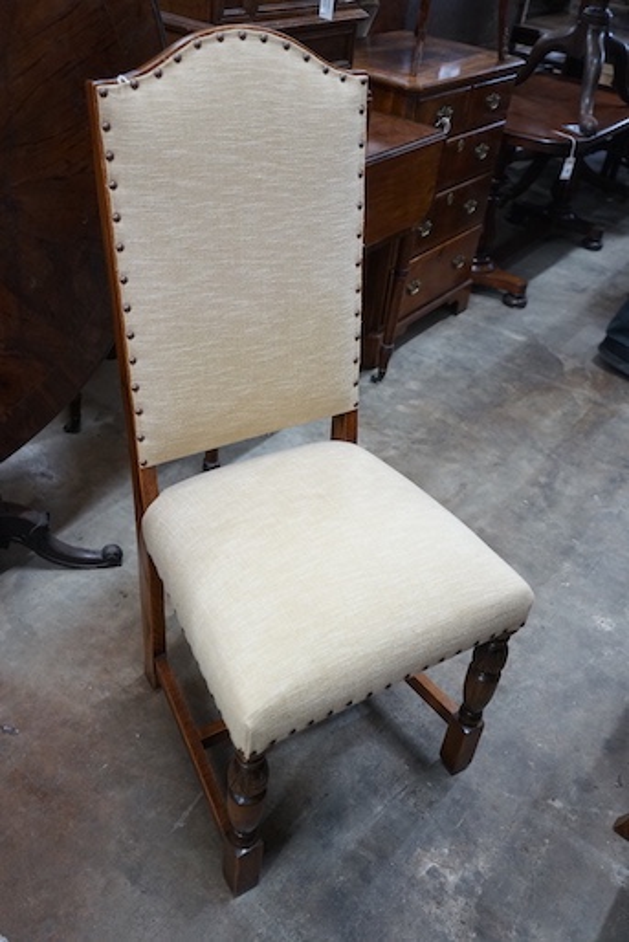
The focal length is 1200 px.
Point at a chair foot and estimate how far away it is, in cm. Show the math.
Location: (244, 821)
Opposite edges: (239, 895), (248, 759)
Span in the image = sqrt((248 - 239)**2 + (895 - 759)**2) = 136 px
True span ~ 21.9 cm
Distance from the camera = focal length * true span / span in the image = 1200 * 21.9 / 136 = 193.2 cm
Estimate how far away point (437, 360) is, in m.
3.701
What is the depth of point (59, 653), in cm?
245.9
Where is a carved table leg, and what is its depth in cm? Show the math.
Location: (485, 253)
Opposite edges: (501, 158), (508, 306)
Span in the image = sqrt((508 - 501)**2 + (306 - 158)**2) = 148 px
True span ~ 51.2 cm
Distance from the camera = focal length * true span / span in the image = 1200 * 51.2 / 148 = 415.1 cm
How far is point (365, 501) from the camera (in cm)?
205.6
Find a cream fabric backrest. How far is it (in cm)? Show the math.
Location: (233, 237)
Opposite edges: (233, 438), (237, 28)
Span in the image = sqrt((237 - 233)**2 + (438 - 28)**2) = 410 px
True span ~ 67.2 cm
Distance from the camera = focal length * true span / span in the image = 1200 * 67.2 / 410 = 196.7 cm
